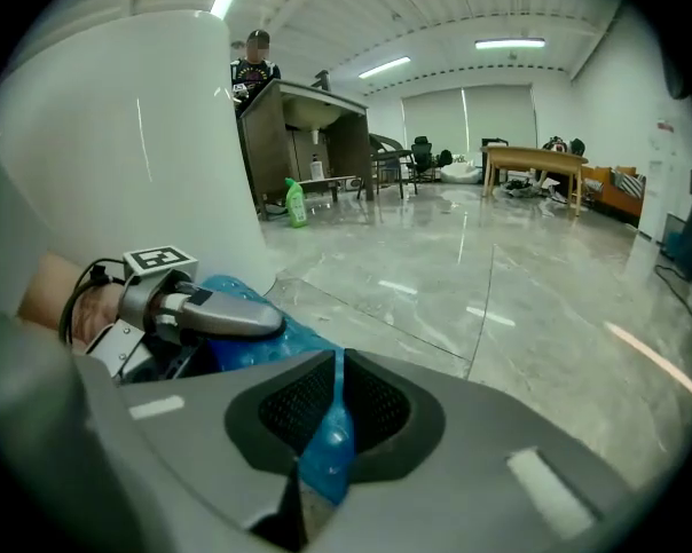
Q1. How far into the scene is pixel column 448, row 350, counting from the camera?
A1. approximately 18 centimeters

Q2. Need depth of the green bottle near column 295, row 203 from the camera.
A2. approximately 74 centimeters

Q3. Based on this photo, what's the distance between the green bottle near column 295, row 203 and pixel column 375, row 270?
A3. approximately 58 centimeters

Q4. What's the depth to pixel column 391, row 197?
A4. approximately 142 centimeters

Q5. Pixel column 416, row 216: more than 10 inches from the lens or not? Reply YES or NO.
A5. YES

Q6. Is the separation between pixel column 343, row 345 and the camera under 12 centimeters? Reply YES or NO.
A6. NO

